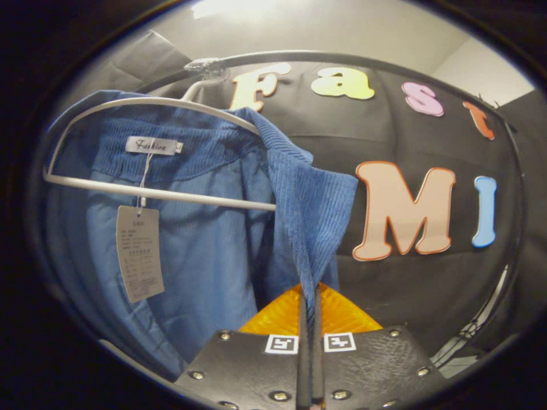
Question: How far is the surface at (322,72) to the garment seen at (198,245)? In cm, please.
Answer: 83.0 centimetres

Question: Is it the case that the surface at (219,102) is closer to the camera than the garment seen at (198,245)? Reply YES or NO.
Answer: NO

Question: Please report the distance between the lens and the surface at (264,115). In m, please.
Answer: 0.557 metres

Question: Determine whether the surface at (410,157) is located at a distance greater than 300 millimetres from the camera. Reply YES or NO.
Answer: YES

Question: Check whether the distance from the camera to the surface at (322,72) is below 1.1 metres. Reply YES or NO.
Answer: YES

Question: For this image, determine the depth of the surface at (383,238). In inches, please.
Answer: 16.3 inches

